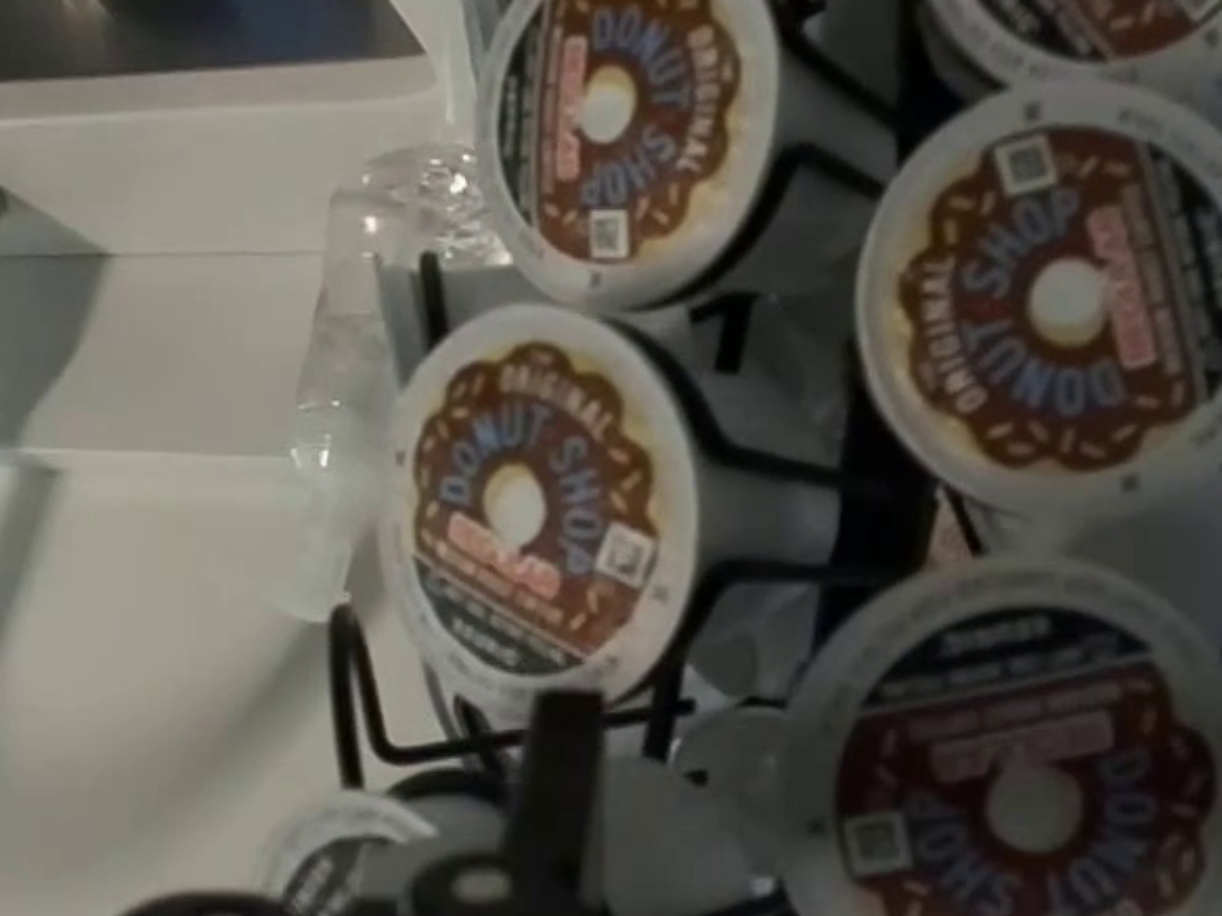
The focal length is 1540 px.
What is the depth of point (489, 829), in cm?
16.2
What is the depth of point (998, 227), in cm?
17.8
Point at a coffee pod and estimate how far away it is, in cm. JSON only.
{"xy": [1070, 298], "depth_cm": 17.8}
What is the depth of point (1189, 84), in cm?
19.6
